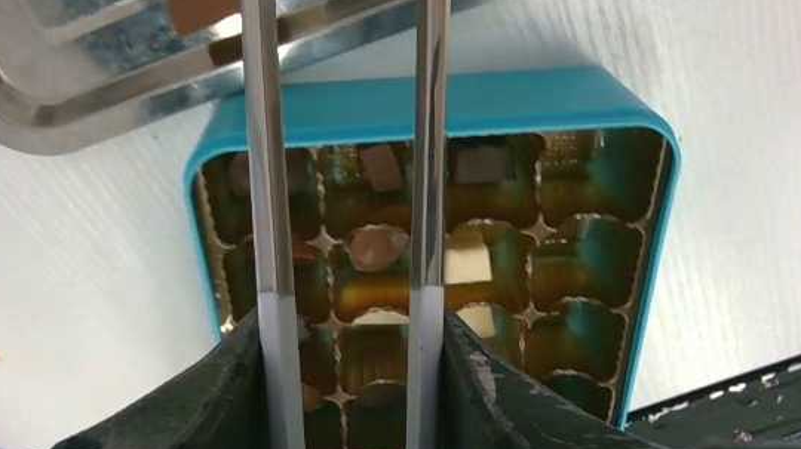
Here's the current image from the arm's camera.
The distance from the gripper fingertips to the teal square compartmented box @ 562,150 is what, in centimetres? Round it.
Something like 15 centimetres.

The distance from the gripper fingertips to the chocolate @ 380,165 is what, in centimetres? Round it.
Something like 12 centimetres.

